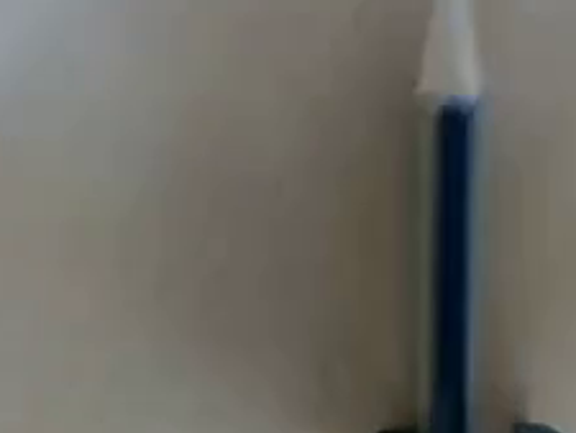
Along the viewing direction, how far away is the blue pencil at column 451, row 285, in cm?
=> That's 10.0 centimeters.
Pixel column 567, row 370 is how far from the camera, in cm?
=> Close to 10.5 centimeters.
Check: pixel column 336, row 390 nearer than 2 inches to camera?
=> nope
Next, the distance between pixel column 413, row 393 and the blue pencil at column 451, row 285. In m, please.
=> Estimated: 0.015 meters.
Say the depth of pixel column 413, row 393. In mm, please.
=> Around 104 millimeters.
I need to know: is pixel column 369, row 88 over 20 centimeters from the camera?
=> nope
